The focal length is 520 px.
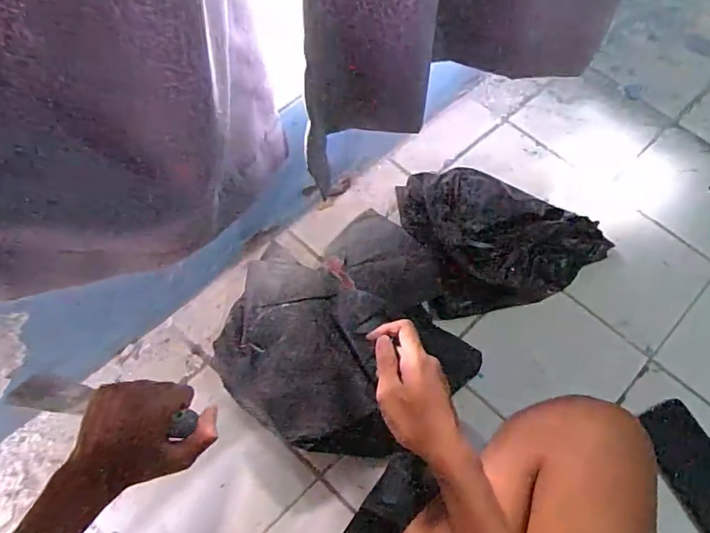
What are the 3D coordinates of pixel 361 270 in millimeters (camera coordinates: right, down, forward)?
(11, 8, 701)

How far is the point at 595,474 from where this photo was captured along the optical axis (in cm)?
40.0

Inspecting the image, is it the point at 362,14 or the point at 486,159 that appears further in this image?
the point at 486,159

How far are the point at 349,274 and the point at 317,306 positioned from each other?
6.9 centimetres

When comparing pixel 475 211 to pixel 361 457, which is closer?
pixel 361 457

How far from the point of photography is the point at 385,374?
46.1 centimetres

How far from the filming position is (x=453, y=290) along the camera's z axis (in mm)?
691

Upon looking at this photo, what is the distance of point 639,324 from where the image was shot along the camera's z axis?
0.682 m

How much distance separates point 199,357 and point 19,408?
0.195 metres

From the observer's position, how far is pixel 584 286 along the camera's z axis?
70.0cm

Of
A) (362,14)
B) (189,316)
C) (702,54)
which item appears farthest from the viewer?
(702,54)

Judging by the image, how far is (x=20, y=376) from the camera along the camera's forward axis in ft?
1.879

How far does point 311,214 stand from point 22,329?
1.286ft

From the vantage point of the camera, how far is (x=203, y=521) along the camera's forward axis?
570 mm

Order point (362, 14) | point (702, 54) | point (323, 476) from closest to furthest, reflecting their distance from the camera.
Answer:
point (362, 14), point (323, 476), point (702, 54)

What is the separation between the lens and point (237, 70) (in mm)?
464

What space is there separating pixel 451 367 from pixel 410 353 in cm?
20.8

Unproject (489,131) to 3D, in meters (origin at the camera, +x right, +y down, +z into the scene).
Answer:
(0.223, -0.217, 0.860)

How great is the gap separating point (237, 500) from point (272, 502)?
0.131 feet

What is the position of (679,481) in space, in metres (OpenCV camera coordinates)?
(0.383, 0.253, 0.559)

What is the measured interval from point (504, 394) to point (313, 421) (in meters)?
0.238

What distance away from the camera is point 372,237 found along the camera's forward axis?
74.0 centimetres

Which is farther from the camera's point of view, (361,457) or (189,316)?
(189,316)
